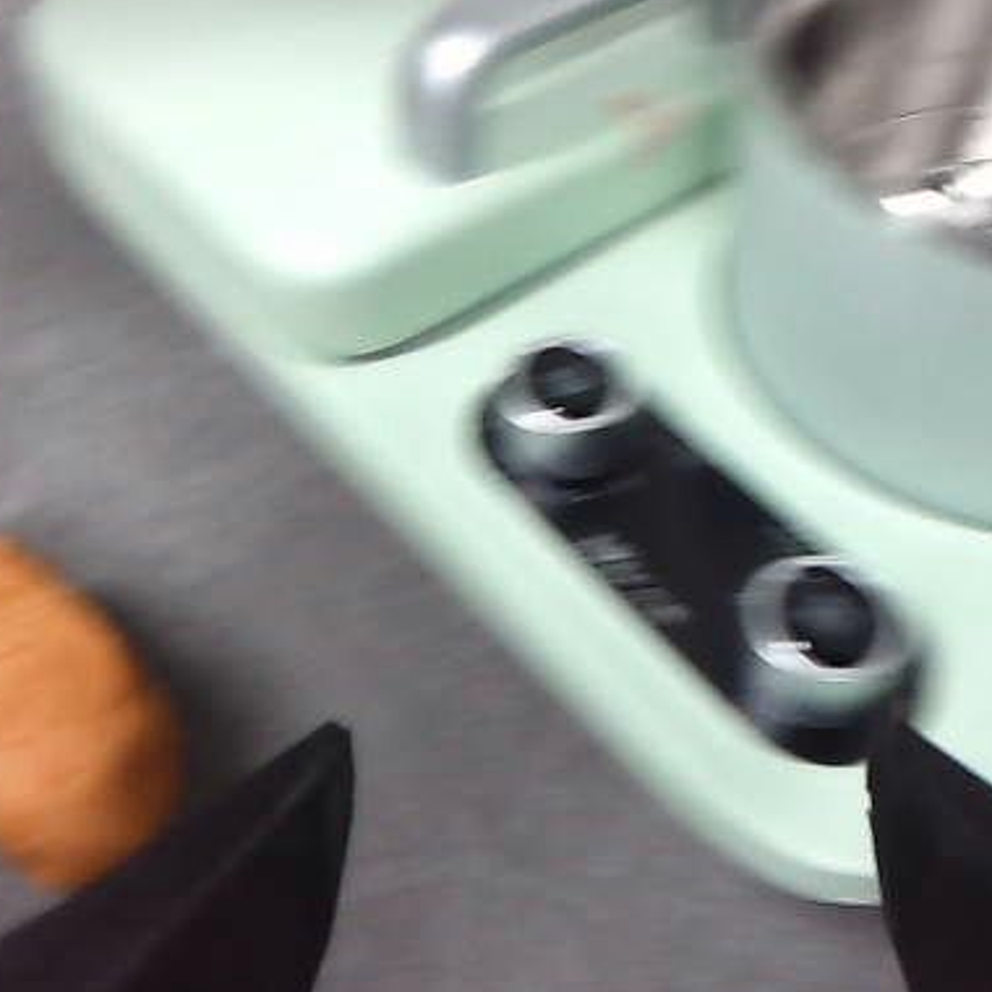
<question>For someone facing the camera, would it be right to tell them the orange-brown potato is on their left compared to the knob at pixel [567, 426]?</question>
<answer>no</answer>
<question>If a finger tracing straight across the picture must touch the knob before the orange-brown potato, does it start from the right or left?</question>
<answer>right</answer>
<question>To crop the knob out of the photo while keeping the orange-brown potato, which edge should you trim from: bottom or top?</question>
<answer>top</answer>
